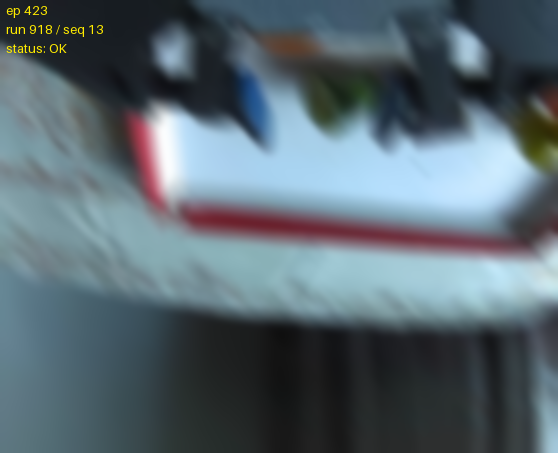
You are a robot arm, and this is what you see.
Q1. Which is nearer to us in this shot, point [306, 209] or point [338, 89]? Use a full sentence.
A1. Of point [338, 89] and point [306, 209], the one nearer the lens is point [338, 89].

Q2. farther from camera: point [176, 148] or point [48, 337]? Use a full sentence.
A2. When point [176, 148] and point [48, 337] are compared by camera distance, the farther is point [48, 337].

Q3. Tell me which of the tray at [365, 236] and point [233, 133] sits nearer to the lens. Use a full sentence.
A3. When the tray at [365, 236] and point [233, 133] are compared by distance to the camera, the closer is point [233, 133].

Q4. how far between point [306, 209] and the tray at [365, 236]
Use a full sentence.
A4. The Euclidean distance from point [306, 209] to the tray at [365, 236] measures 4.7cm.

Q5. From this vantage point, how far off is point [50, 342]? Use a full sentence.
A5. The distance from the camera to point [50, 342] comes out to 78.0cm.

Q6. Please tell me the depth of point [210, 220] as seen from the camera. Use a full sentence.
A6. The estimated depth of point [210, 220] from the camera is 25.5cm.

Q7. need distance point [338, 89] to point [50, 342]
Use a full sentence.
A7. The actual distance between point [338, 89] and point [50, 342] is close to 97.6cm.

